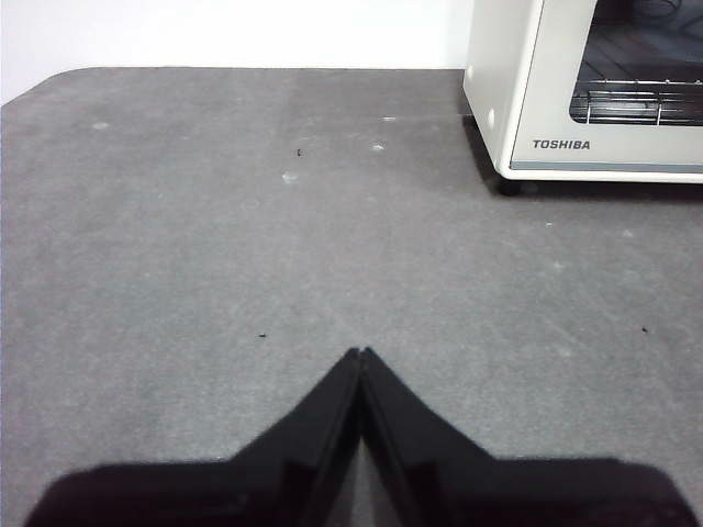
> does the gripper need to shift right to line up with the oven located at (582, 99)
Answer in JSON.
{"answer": true}
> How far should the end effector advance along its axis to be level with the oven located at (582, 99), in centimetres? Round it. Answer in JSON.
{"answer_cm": 26}
